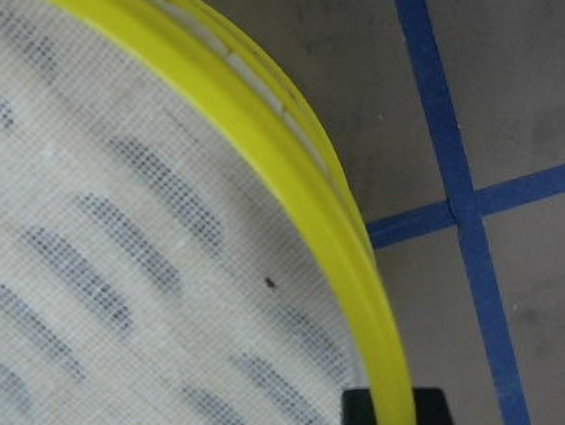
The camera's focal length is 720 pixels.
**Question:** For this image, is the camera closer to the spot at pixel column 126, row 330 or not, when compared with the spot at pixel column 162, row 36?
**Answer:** no

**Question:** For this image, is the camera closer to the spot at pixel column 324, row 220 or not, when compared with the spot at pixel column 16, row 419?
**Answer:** yes

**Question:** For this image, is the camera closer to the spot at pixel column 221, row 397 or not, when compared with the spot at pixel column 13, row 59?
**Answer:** no

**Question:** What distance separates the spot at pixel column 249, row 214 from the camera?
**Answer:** 15.2 centimeters

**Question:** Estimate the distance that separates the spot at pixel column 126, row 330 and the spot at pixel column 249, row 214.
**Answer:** 4.1 centimeters

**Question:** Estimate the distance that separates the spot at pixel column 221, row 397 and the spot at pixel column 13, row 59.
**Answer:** 8.6 centimeters

